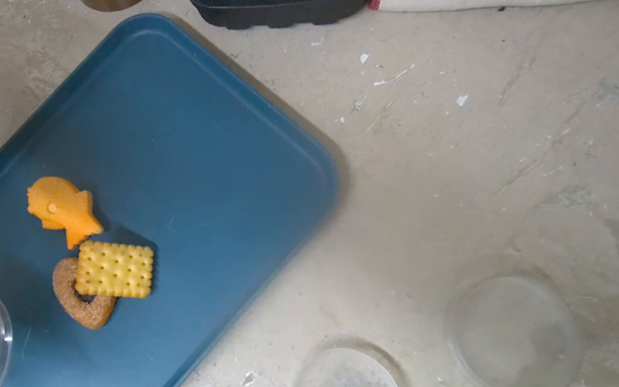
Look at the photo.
how far is the spot at x=490, y=237 from the spot at x=121, y=122 in real life
Answer in centimetres. No need to be exact. Format: JSON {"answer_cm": 27}
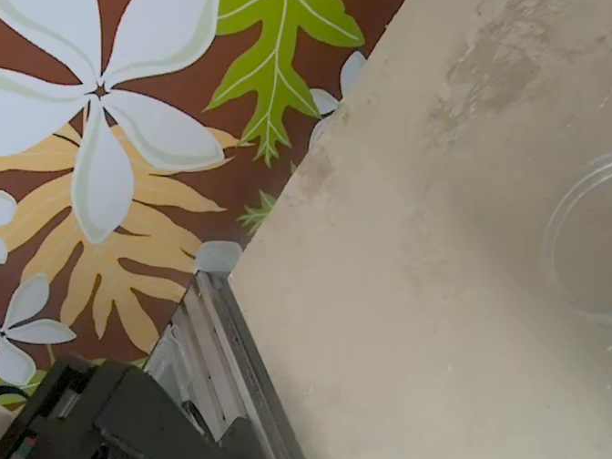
how far is the spot at x=558, y=336 from the spot at x=168, y=278 in real life
Answer in centimetres. No need to be exact. Format: JSON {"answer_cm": 45}
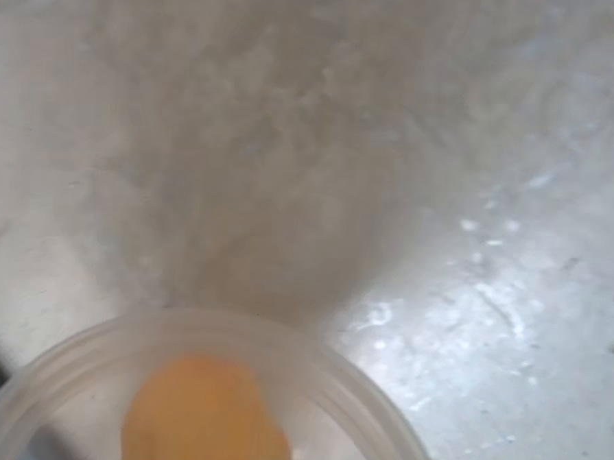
how far is the spot at x=584, y=372 from the spot at x=519, y=197 in real life
Answer in centimetres. No need to be exact. Format: JSON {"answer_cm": 4}
